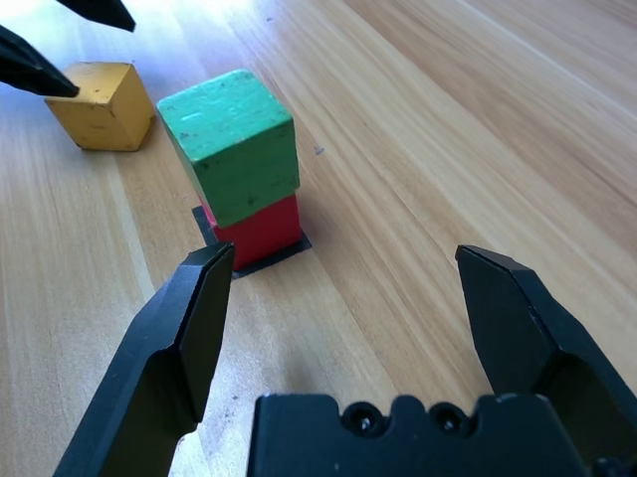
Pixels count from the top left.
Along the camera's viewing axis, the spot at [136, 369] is 0.073m out.
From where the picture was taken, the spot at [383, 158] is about 0.237m away.
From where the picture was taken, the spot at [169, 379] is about 0.082m away.
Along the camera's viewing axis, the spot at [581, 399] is 0.076m out.
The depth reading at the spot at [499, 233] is 0.204m.
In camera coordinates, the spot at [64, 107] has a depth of 0.225m.
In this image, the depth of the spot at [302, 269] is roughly 0.198m.
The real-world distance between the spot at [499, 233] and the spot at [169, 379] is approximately 0.179m.
